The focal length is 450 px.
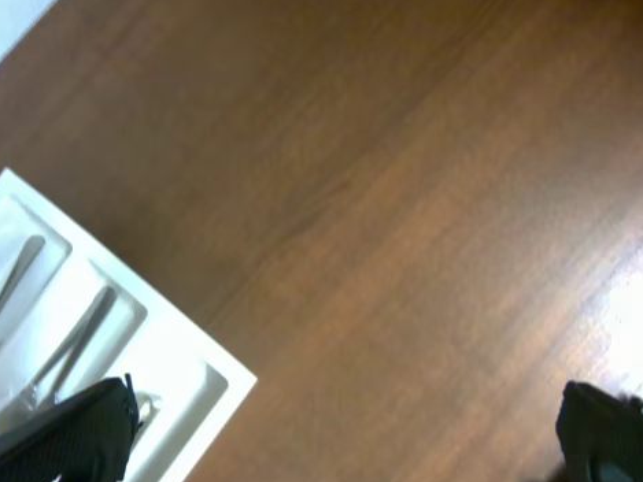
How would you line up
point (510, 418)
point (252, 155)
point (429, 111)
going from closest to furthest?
point (510, 418) < point (429, 111) < point (252, 155)

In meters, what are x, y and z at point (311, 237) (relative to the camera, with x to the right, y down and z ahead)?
(-0.009, -0.003, 0.442)

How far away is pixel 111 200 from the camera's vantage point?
1.601ft

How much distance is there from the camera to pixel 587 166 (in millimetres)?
402

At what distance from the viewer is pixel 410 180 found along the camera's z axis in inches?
16.97

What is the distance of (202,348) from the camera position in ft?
1.32

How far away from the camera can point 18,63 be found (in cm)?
53.5

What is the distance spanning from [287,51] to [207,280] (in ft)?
0.84

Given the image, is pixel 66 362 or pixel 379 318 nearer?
pixel 379 318

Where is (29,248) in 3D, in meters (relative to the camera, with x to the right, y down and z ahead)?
(-0.314, 0.008, 0.491)

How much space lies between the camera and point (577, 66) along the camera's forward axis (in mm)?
415

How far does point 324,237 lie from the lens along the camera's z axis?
0.44 m

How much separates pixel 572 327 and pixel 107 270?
433 millimetres

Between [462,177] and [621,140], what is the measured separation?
15.0cm

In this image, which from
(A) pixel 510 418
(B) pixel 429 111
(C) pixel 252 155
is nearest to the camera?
(A) pixel 510 418

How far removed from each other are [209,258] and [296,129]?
160mm

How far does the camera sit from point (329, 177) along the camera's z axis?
17.58 inches

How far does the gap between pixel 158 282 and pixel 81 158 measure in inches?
6.72

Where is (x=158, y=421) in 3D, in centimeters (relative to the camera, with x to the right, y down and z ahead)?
(-16.0, 17.7, 44.4)

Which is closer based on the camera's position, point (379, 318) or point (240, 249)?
point (379, 318)

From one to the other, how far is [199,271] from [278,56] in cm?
24.2

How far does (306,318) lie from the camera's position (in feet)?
1.42

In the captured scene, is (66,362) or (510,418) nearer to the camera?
(510,418)
